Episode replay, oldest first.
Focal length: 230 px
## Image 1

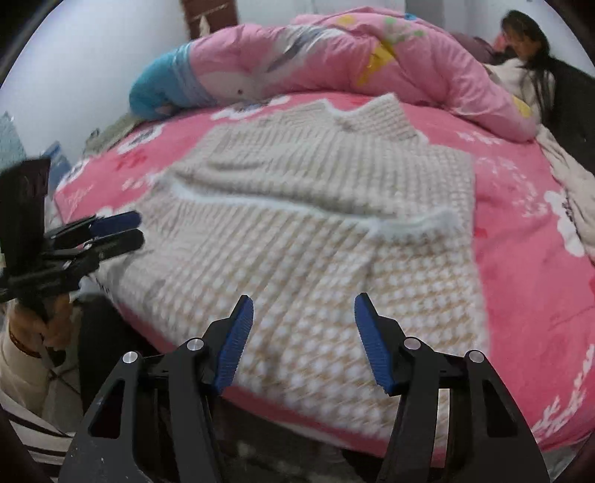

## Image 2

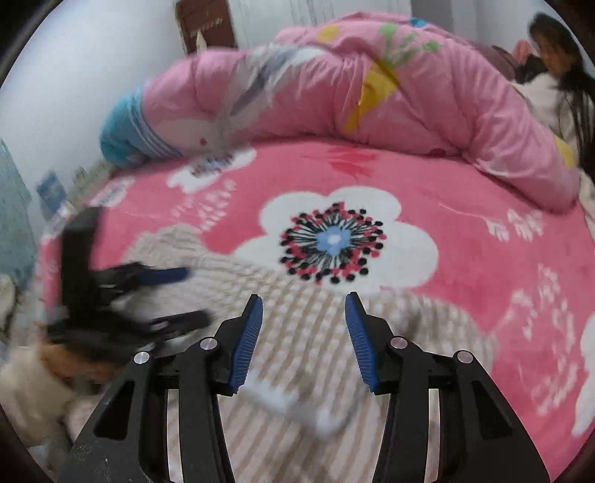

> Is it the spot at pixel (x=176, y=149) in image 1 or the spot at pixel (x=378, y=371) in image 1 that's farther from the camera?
The farther one is the spot at pixel (x=176, y=149) in image 1.
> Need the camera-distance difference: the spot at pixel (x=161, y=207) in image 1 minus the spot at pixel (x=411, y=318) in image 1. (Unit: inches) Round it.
I'd say 4 inches.
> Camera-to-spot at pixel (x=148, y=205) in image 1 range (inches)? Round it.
Roughly 10 inches from the viewpoint.
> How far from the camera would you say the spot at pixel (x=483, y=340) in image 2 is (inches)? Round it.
That's 6 inches.
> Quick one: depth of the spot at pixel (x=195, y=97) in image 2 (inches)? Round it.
That's 17 inches.
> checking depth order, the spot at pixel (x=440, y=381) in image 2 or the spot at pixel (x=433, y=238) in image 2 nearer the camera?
That would be the spot at pixel (x=440, y=381) in image 2.
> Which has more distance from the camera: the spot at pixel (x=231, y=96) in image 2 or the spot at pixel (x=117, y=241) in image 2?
Farther: the spot at pixel (x=231, y=96) in image 2
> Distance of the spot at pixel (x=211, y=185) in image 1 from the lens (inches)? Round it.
Somewhere near 9 inches.
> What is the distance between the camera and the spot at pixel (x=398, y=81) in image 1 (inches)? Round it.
Depth: 17 inches.
